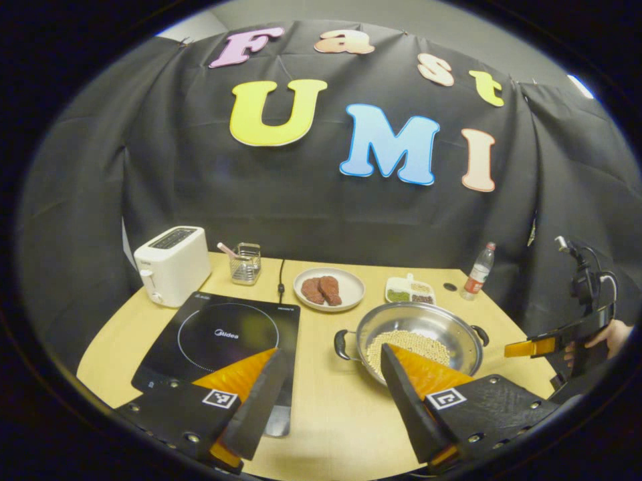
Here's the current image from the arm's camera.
<question>What's the camera's distance to the spot at 514,274, in cm? Answer in JSON.</question>
<answer>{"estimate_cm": 79.2}</answer>
<question>From the camera, how far is the white toaster at 171,264, in cm? Answer in JSON.</question>
<answer>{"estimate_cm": 42.2}</answer>
<question>For this image, determine the depth of the steel pot at 441,324. (in cm) Answer in JSON.</question>
<answer>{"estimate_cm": 41.6}</answer>
<question>What's the spatial distance between the black induction cooktop at 221,334 and the steel pot at 441,324, in cm? Answer in JSON.</question>
<answer>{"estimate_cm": 49.2}</answer>
<question>In this picture, how far from the camera is the black induction cooktop at 221,334, in cm? Answer in JSON.</question>
<answer>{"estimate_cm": 35.3}</answer>
<question>Estimate the true distance between the spot at 378,185 and the white toaster at 171,264. (in cm) Answer in JSON.</question>
<answer>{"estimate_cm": 69.5}</answer>
<question>Is the spot at 378,185 nearer the camera than the spot at 200,260, or is it the reverse? Answer in JSON.</question>
<answer>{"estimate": "spot at 200,260"}</answer>
